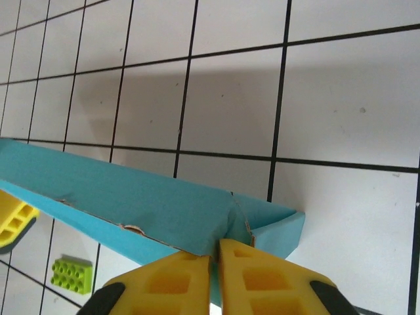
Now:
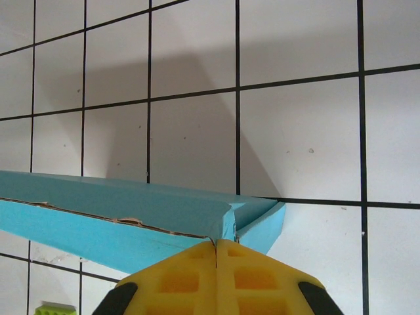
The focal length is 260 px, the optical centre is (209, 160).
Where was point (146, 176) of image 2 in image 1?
[177, 134]
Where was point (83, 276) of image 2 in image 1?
hidden
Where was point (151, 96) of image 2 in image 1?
[192, 54]
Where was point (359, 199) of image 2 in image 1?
[415, 165]
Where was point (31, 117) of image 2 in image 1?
[73, 75]
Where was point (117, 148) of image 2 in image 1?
[152, 106]
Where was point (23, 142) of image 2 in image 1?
[63, 99]
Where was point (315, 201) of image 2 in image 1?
[362, 165]
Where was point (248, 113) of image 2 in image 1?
[294, 70]
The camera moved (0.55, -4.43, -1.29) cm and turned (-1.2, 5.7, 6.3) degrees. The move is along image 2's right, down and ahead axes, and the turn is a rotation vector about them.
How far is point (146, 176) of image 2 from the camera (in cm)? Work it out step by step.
In image 1: (177, 134)
Lens distortion: small
Without the rotation = (177, 134) rotated by (1.2, -5.7, -6.3) degrees = (147, 133)
Parallax in y = 133 - 176 = -43 px
Pixels from centre = 133 - 160 = -27 px
Depth = (focal length * move down - pixels from centre * move ahead) / parallax = (260 * (-4.43) - (-27) * (-1.29)) / (-43) = (-1151.8 - 34.83) / (-43) = -1186.63 / (-43) = 27.6 cm
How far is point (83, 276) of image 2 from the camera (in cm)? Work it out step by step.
In image 1: hidden, so can't triangulate
Depth ≈ 31.0 cm
